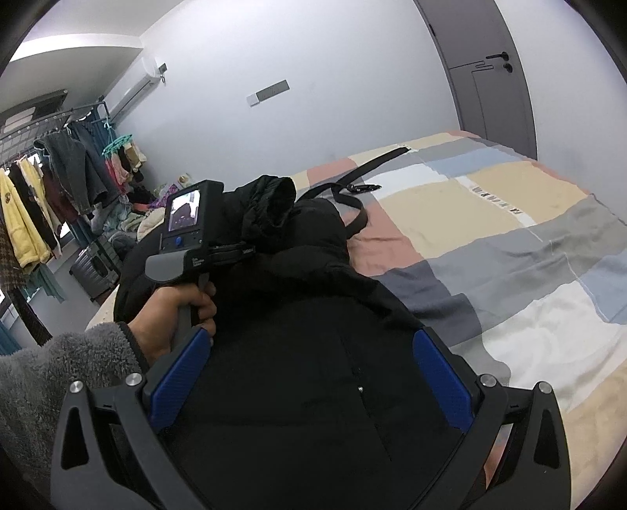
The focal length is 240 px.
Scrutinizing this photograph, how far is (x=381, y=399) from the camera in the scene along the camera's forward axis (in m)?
0.16

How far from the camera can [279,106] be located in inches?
62.23

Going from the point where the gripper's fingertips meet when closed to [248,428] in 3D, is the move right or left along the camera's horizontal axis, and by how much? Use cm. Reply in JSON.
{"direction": "left", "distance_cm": 5.5}

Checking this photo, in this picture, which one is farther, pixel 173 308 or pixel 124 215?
pixel 124 215

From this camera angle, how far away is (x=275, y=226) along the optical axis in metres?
0.31

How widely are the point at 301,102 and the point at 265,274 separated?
1.74 meters

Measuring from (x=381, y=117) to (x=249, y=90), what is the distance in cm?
104.0

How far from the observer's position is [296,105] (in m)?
1.57

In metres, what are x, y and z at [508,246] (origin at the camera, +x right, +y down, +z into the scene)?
(0.276, -0.018, 0.254)

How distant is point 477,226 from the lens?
12.63 inches

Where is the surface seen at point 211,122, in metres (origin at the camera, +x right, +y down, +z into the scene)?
(-0.838, -1.142, 1.667)

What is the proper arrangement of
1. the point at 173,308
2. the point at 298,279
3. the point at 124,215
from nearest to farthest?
the point at 173,308, the point at 298,279, the point at 124,215

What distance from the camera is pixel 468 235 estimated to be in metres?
0.31

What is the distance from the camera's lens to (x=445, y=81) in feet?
4.18

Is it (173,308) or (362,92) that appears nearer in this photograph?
(173,308)

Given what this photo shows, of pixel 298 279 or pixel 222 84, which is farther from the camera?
pixel 222 84

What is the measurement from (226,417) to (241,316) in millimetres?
146

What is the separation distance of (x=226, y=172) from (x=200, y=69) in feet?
3.27

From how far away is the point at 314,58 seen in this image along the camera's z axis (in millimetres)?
1329

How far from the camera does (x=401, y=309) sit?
212 millimetres

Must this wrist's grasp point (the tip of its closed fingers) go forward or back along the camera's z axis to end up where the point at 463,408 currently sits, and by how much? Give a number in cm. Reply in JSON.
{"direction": "back", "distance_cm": 7.1}

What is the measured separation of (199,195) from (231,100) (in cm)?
184.6

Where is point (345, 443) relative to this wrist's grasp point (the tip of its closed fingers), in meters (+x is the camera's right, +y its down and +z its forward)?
(0.025, 0.100, 0.010)

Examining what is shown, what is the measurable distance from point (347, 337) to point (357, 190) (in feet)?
1.47

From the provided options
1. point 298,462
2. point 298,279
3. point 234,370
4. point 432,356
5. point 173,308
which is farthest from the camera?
point 298,279

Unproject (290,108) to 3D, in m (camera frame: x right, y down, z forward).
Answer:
(-0.156, -1.155, 1.584)

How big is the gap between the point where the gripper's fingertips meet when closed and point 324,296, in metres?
0.16
